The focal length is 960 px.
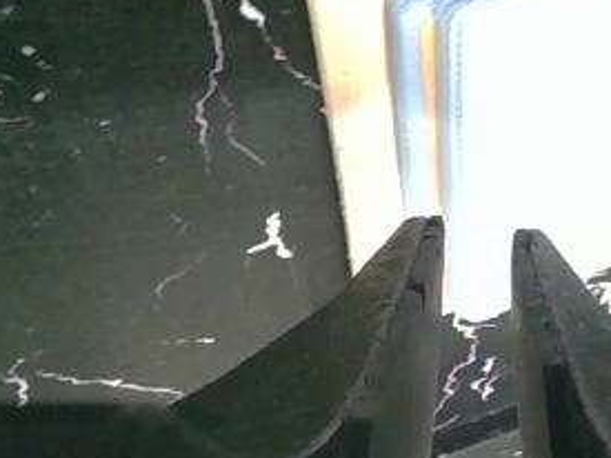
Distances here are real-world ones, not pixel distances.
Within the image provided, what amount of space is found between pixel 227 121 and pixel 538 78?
53 millimetres

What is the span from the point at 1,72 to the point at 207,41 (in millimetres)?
29

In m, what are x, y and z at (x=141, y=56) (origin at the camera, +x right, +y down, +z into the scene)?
(-0.024, -0.026, 0.149)

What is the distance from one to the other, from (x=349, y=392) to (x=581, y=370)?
0.83 inches

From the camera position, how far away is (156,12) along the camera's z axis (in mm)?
142

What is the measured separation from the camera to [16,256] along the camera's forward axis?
0.590 ft

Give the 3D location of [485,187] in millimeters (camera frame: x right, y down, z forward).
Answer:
(34, -8, 177)

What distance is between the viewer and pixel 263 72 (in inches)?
6.21

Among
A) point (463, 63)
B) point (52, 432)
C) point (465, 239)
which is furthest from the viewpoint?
point (465, 239)

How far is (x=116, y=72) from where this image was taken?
0.15 metres

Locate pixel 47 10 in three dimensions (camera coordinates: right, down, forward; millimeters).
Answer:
(-35, -30, 137)

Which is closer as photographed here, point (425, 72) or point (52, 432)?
point (52, 432)

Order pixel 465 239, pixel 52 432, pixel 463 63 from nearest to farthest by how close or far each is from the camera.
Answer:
pixel 52 432 → pixel 463 63 → pixel 465 239

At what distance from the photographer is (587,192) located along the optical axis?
0.19 m

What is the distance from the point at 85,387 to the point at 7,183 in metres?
0.07

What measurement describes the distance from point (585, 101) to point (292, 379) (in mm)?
99

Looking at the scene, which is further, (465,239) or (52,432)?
(465,239)

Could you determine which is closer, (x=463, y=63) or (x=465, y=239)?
(x=463, y=63)

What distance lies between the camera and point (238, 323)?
21.9 centimetres

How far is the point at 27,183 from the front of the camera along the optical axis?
16.5cm

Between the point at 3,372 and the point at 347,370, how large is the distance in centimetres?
13.5

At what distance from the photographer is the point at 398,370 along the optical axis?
95 millimetres

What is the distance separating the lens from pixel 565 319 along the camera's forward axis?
100 mm
